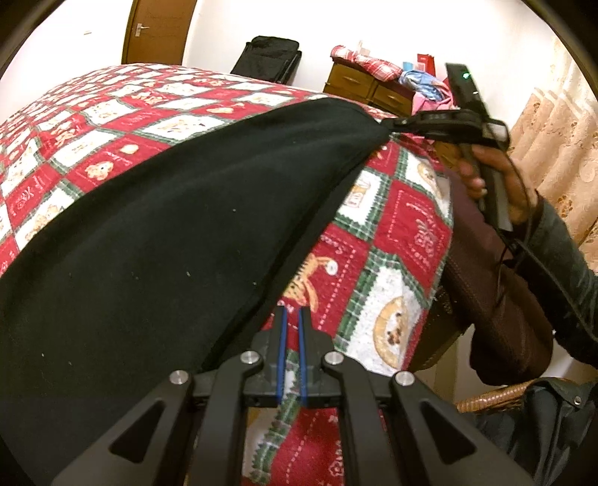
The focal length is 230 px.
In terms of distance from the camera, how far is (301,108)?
245 millimetres

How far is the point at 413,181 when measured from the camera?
0.709 ft

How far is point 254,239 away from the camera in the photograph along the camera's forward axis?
0.142 metres

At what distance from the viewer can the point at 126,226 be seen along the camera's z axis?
0.119 meters

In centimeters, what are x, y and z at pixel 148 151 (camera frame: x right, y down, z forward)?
(-14.2, -10.2, 17.6)

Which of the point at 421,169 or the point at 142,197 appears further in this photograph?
the point at 421,169

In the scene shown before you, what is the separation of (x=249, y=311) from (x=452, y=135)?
0.945 feet

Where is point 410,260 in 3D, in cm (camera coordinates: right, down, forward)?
(9.7, 0.5, 17.0)

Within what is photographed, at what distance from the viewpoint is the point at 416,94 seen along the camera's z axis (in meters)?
1.036

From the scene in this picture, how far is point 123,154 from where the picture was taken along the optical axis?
0.169 m

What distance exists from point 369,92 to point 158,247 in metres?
1.607

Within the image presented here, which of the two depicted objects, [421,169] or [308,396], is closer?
[308,396]

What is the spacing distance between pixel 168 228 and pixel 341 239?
0.120 metres

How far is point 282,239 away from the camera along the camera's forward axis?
14.9 centimetres

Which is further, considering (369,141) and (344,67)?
(344,67)

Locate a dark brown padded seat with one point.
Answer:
(486, 280)

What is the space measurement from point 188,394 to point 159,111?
0.371 metres

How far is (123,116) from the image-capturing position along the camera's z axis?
0.238 m
